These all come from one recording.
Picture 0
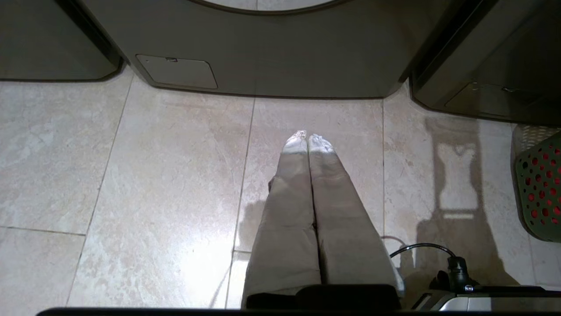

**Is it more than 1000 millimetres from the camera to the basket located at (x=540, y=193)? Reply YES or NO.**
NO.

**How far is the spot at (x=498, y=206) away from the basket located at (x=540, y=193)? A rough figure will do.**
87 millimetres.

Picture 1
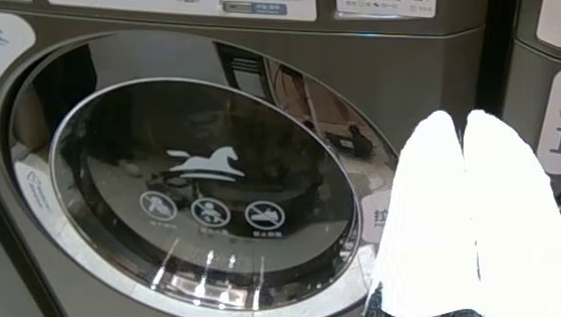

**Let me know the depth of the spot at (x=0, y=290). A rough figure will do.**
1222 millimetres.

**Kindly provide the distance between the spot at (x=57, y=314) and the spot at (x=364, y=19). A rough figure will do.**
930 millimetres.

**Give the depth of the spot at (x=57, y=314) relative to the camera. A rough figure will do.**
1326 millimetres.

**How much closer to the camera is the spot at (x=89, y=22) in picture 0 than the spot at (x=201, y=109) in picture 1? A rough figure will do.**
201 millimetres.

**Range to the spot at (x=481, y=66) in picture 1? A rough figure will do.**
749 millimetres.

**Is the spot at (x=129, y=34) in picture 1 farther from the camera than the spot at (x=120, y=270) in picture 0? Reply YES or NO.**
YES.

